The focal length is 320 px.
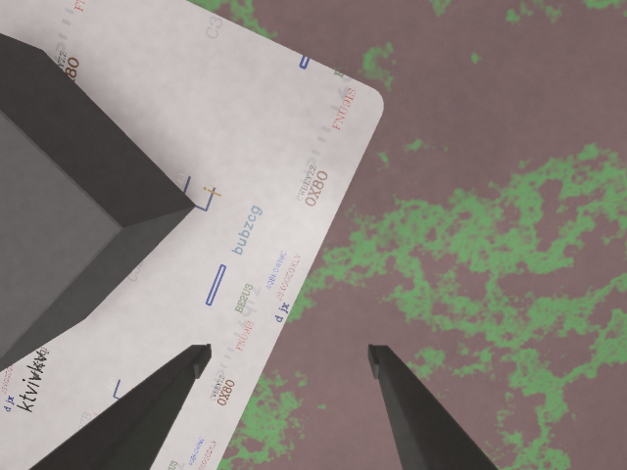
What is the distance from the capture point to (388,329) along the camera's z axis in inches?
8.71

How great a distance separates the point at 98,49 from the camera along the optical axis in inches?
7.50

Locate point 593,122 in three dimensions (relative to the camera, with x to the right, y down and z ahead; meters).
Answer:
(0.164, -0.066, 0.186)

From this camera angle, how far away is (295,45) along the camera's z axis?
186mm

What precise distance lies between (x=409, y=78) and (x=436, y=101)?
21mm

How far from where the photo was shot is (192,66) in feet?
0.622

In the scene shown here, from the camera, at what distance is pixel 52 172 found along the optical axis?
5.11 inches

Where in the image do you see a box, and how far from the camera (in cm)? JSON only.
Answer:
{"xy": [68, 202], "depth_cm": 13.2}

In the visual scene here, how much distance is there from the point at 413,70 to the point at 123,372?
28.8 cm

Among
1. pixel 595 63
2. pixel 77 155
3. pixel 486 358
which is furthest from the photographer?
pixel 486 358

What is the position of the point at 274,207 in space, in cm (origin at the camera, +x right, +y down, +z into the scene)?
(-2.5, -1.8, 20.5)

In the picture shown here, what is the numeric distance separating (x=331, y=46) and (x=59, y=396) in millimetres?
320

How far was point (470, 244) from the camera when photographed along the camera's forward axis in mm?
205

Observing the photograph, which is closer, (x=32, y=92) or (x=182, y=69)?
(x=32, y=92)

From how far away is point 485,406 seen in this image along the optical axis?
230 mm

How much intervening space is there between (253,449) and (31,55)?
0.982 ft

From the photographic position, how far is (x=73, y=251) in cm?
13.7

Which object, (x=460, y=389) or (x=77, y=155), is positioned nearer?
(x=77, y=155)
